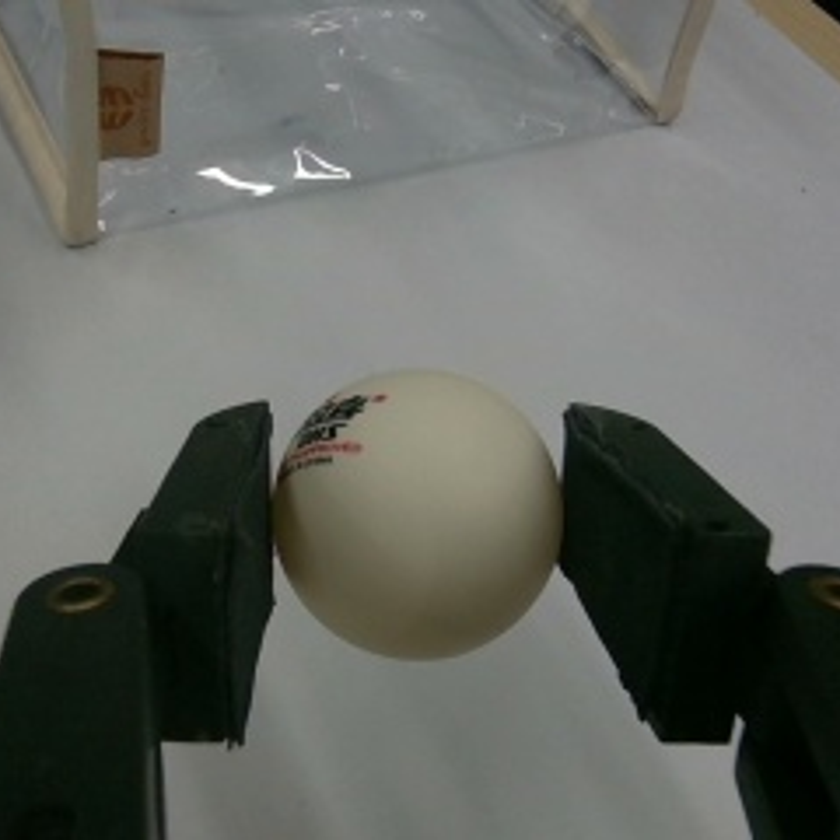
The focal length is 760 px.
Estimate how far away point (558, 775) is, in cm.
16.7
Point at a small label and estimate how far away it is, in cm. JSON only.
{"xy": [131, 82], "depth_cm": 19.6}
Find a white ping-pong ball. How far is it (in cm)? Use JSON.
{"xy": [418, 512], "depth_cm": 7.5}
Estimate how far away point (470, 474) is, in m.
0.077
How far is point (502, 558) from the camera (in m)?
0.077
